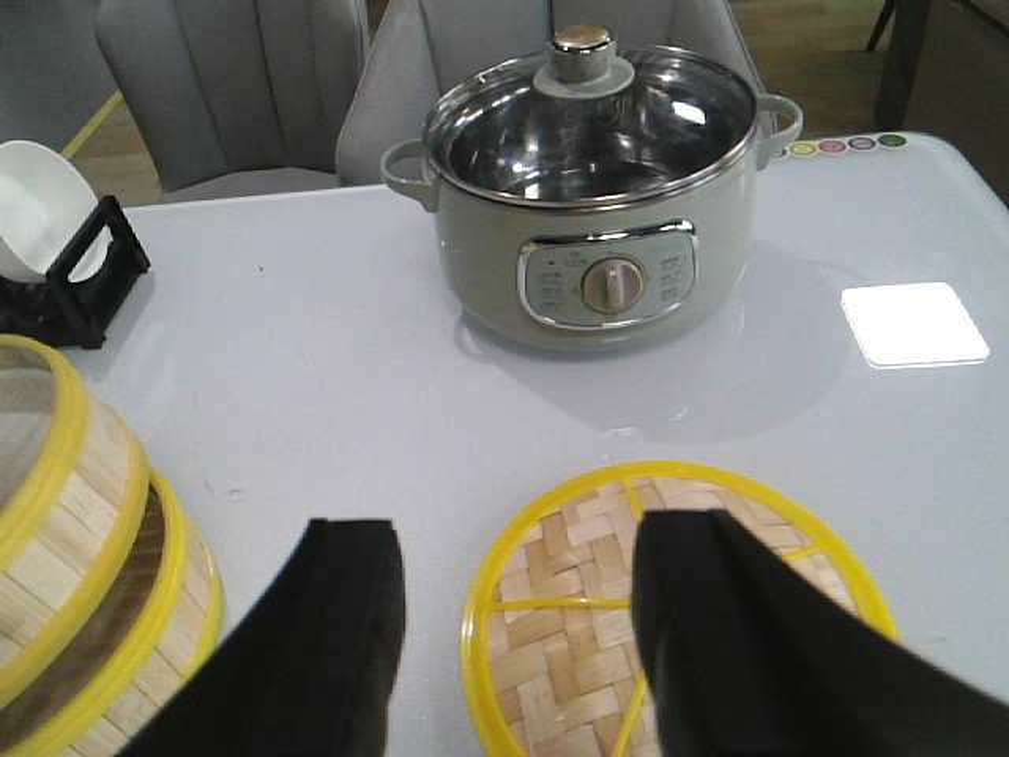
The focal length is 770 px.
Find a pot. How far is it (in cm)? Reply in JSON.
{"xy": [607, 205], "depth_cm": 48.2}
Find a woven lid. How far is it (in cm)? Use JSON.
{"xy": [580, 655], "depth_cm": 38.5}
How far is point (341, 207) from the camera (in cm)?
78.5
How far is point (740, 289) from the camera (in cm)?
62.6
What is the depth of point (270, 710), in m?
0.071
